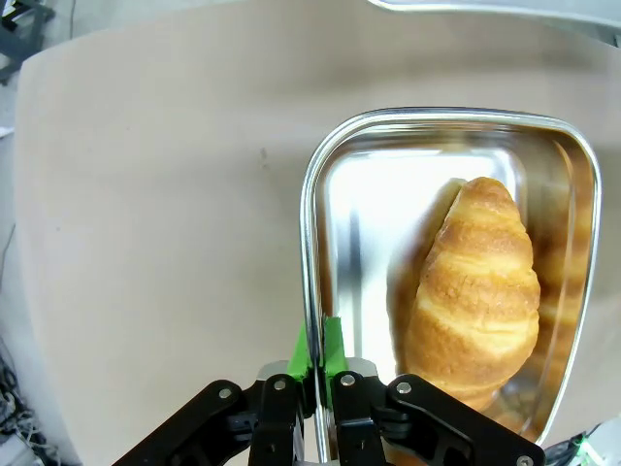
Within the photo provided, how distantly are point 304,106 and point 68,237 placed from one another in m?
0.29

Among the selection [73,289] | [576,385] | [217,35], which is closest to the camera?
[217,35]

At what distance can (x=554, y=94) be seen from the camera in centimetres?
32.4

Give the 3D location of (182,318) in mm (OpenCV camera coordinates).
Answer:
(-139, 70, 340)

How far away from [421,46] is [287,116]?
0.16 meters

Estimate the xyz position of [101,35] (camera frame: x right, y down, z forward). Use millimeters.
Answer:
(-243, -242, 288)

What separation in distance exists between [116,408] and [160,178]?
28.1 cm

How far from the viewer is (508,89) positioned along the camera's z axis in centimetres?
32.2

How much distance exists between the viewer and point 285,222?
1.084 feet

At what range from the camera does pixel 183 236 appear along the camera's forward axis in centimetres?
32.7

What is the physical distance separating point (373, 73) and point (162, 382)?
39.7cm

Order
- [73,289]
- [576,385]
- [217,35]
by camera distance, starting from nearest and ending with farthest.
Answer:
[217,35] → [73,289] → [576,385]

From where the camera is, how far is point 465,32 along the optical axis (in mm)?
310

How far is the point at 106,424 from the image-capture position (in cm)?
35.4

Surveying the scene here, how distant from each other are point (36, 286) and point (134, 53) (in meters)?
0.29

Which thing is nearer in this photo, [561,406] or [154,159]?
[154,159]

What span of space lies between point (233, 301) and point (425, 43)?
332mm

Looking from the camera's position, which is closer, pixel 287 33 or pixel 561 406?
pixel 287 33

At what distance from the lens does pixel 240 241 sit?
13.04 inches

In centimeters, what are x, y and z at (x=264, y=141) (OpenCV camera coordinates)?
(-5.0, -10.4, 31.8)

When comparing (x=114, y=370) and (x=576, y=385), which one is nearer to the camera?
(x=114, y=370)

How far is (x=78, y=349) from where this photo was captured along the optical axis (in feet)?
1.11

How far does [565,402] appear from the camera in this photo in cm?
38.8
